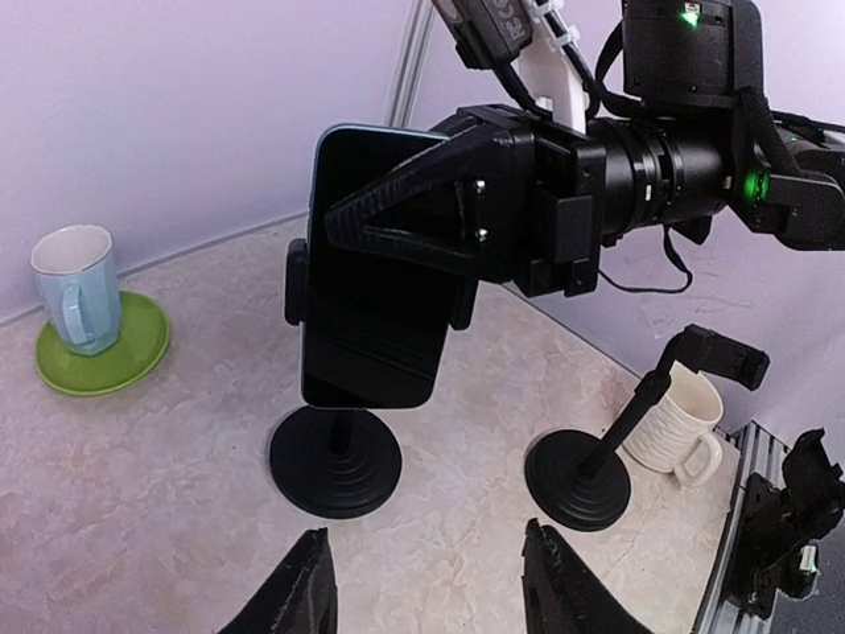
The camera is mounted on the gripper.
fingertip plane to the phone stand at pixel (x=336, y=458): 216 millimeters
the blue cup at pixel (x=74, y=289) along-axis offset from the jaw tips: 230 millimeters
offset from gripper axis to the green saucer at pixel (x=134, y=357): 285 millimeters to the left / 123 millimeters down
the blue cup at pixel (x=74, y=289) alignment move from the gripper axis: 290 millimeters to the left / 29 millimeters down
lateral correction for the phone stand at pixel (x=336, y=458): Left
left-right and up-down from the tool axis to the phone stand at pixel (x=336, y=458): 72 millimeters to the left / 177 millimeters down
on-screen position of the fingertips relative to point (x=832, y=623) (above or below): Above
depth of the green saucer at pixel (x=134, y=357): 398 millimeters
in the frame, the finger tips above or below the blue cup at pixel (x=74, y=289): Below
